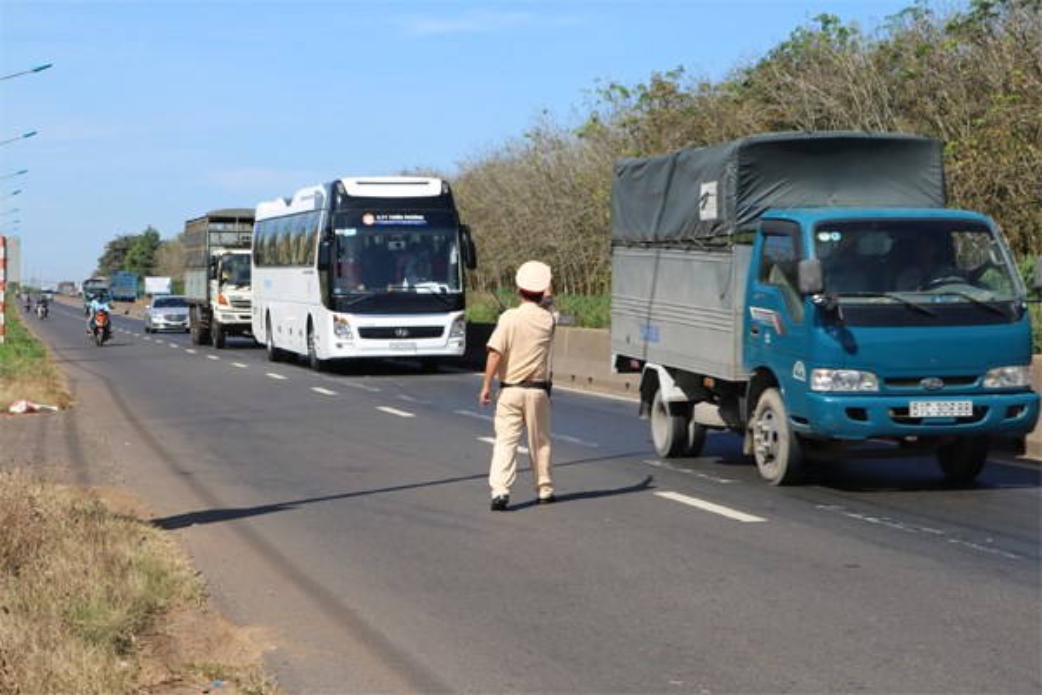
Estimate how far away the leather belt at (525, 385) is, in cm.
1177.3
